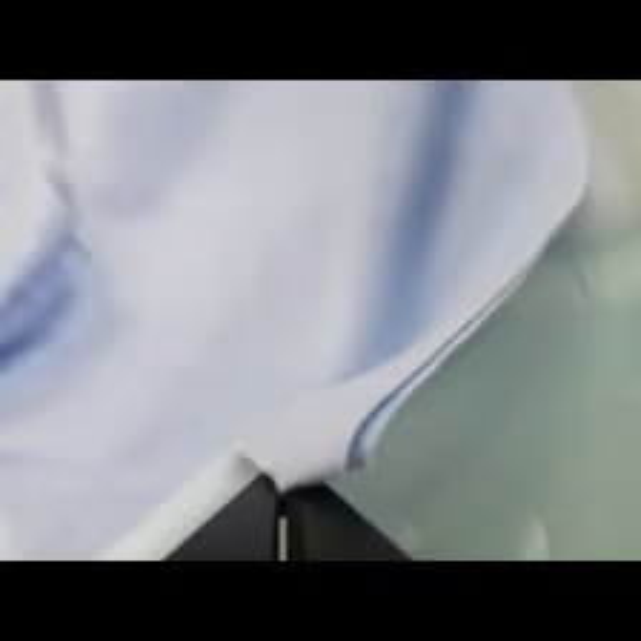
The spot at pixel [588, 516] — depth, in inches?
10.2 in
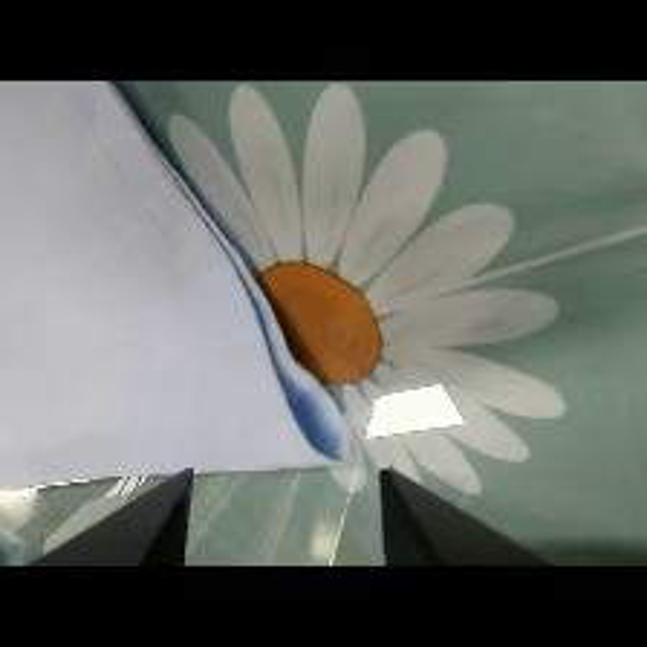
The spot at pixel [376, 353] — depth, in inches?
6.6 in
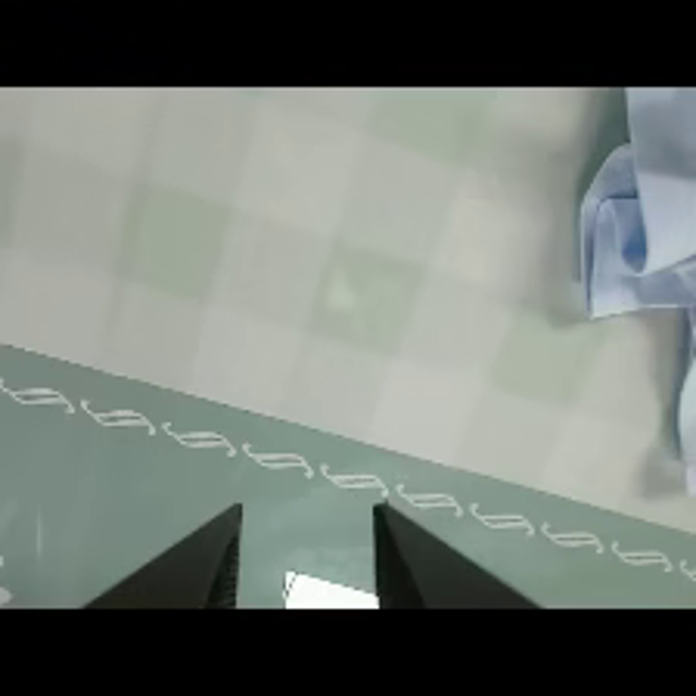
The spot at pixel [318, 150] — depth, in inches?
10.7 in
